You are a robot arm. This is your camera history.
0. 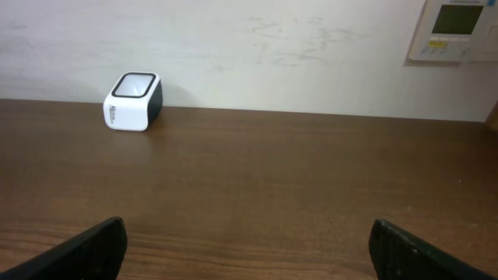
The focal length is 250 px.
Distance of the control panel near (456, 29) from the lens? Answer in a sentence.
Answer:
It's about 525 millimetres away.
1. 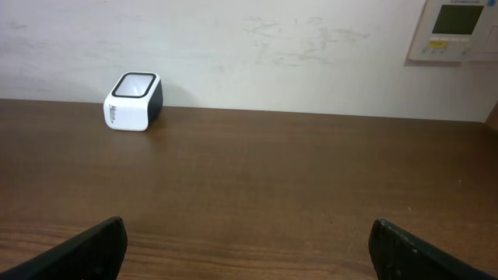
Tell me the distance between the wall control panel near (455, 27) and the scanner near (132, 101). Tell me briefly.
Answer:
Around 681 millimetres.
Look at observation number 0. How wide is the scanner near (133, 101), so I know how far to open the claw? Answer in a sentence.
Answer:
I'd say 117 millimetres.
